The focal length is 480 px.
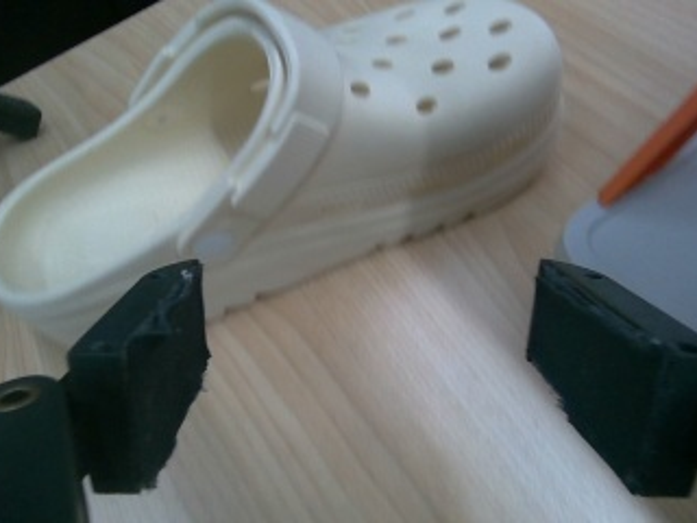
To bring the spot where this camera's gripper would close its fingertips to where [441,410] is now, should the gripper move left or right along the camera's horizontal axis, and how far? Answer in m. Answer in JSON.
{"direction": "right", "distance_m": 0.033}

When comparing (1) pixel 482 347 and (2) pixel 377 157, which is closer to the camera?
(2) pixel 377 157

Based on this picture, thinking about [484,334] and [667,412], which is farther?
[484,334]

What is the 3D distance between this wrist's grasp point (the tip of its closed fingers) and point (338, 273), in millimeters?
108

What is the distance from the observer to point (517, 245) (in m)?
0.22

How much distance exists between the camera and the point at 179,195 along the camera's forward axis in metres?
0.21

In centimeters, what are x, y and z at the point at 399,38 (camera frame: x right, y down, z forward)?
(2.1, -9.2, 19.6)

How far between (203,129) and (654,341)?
0.628 feet

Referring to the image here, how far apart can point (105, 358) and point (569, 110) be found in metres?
0.26

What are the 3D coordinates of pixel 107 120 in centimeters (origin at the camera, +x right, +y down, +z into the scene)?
(-15.1, -8.8, 28.8)

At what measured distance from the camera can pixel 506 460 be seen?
17.7cm

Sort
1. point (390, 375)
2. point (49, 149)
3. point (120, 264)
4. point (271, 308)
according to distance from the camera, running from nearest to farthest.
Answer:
point (120, 264)
point (390, 375)
point (271, 308)
point (49, 149)

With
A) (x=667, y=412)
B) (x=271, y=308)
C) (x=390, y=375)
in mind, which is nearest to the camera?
(x=667, y=412)

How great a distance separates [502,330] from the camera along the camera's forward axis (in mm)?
200

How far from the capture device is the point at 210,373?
204 millimetres

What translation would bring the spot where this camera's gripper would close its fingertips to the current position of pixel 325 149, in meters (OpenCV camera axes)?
(-0.011, -0.043, 0.044)

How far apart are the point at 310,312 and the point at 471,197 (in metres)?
0.09

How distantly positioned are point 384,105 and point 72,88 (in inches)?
9.81

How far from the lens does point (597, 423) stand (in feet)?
0.26

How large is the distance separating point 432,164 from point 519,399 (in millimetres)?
97

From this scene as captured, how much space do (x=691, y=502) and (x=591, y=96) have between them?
7.45 inches

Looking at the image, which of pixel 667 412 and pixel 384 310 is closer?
pixel 667 412

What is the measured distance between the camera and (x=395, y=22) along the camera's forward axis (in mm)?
204

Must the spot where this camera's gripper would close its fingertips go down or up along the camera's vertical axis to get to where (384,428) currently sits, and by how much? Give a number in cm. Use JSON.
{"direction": "down", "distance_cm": 5.9}

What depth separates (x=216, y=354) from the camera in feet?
0.68

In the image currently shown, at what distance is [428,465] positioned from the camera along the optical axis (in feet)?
0.59

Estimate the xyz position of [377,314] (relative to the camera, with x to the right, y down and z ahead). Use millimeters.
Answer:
(13, 23, 209)
